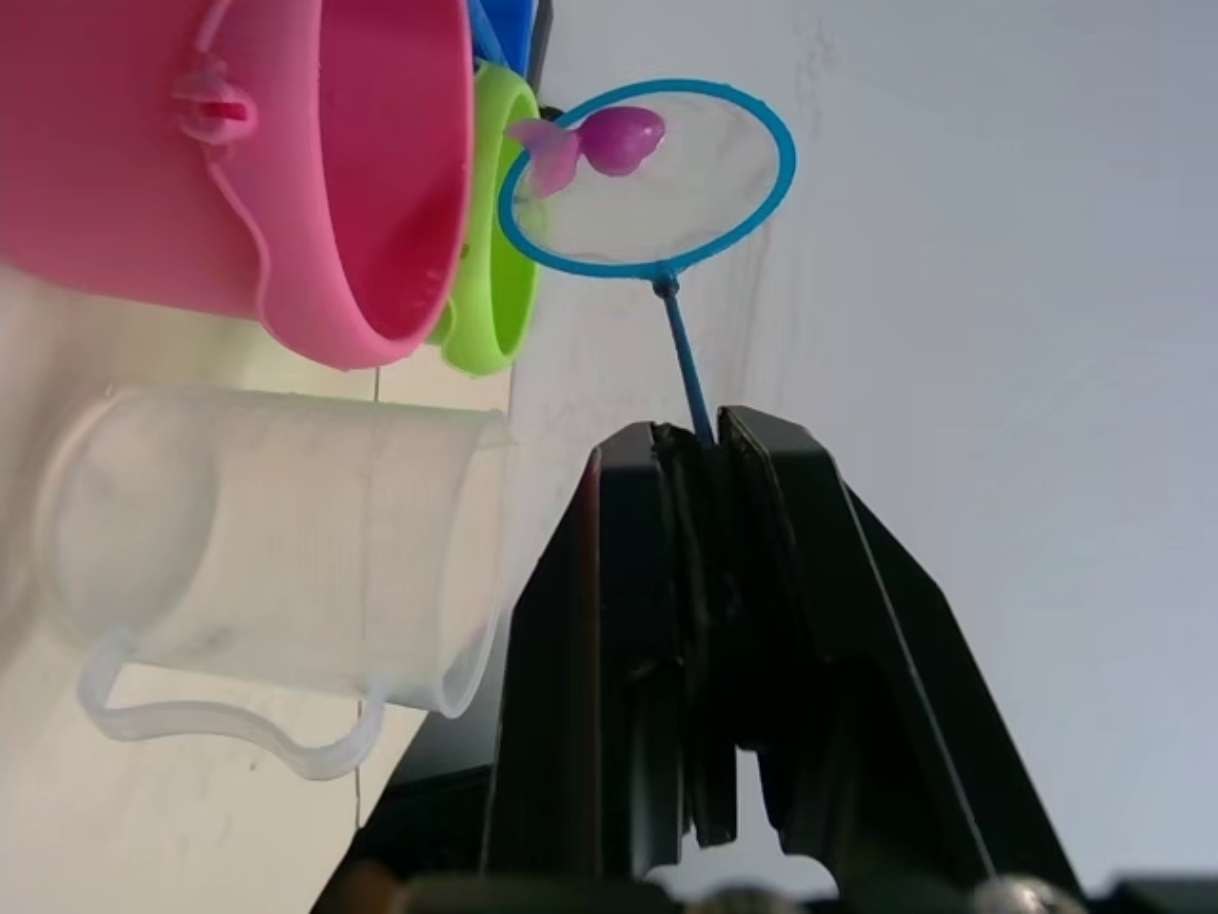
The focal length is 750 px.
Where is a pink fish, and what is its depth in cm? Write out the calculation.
Pixel: (615, 138)
Endpoints: (532, 159), (662, 124)
Size in the image = √((662 − 532)² + (159 − 124)²) = 135 px
Actual size ≈ 3.3 cm
Distance from the camera = focal length × actual size / size in the image = 750 × 3.3 / 135 = 18.3 cm
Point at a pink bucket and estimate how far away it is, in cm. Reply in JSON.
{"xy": [255, 160], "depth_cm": 12.3}
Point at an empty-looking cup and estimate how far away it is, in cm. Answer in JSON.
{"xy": [273, 537], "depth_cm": 18.3}
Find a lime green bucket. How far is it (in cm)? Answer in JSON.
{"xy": [480, 332], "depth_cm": 27.0}
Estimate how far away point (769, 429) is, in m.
0.079
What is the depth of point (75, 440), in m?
0.189
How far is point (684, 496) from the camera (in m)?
0.073
